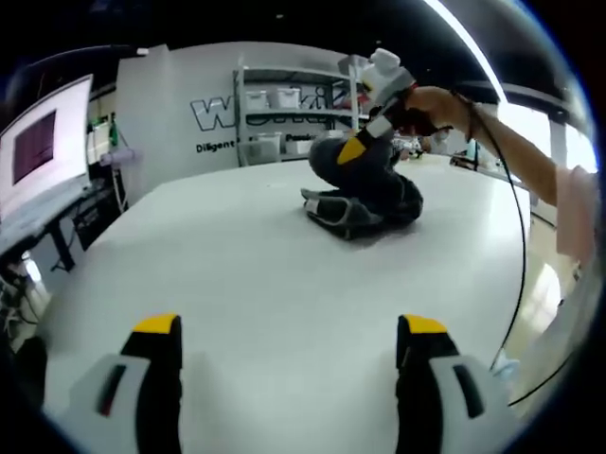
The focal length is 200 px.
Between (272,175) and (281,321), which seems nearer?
(281,321)

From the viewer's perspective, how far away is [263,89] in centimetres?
226.3

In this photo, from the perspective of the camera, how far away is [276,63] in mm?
2163

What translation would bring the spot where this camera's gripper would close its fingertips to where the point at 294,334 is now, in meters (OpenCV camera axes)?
(0.000, 0.031, 0.010)

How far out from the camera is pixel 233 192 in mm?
530

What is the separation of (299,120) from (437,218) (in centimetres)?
283.5

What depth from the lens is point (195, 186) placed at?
0.682 meters

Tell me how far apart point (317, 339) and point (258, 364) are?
47 mm

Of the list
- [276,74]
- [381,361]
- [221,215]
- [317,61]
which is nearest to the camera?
[381,361]

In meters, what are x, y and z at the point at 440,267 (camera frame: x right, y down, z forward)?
(0.170, 0.048, 0.187)

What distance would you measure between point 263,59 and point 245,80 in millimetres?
523

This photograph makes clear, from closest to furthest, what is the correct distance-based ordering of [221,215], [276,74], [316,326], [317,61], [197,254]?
[316,326] < [197,254] < [221,215] < [276,74] < [317,61]

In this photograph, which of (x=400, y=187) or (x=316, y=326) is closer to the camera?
(x=316, y=326)

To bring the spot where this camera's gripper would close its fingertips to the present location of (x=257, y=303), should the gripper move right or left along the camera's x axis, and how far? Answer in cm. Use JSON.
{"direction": "left", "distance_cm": 3.4}

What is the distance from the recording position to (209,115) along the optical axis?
2.121 metres

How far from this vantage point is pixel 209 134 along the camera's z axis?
2.221m

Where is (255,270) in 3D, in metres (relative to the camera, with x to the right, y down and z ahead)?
(-0.047, 0.048, 0.211)

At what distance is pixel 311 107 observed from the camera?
266.6 cm

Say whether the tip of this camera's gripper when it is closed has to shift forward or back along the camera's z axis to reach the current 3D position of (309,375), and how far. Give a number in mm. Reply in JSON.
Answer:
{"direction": "back", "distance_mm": 22}

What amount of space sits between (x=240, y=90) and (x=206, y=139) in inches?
34.39

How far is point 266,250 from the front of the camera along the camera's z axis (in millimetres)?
248

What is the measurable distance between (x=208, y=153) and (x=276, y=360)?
270.0cm

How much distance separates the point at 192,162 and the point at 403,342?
2.748m

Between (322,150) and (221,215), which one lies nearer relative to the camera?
(322,150)

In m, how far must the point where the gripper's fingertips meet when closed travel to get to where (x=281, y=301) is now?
0.048

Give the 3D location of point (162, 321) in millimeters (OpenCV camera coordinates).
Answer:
(-79, 55, 86)

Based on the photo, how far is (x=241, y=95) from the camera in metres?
1.679
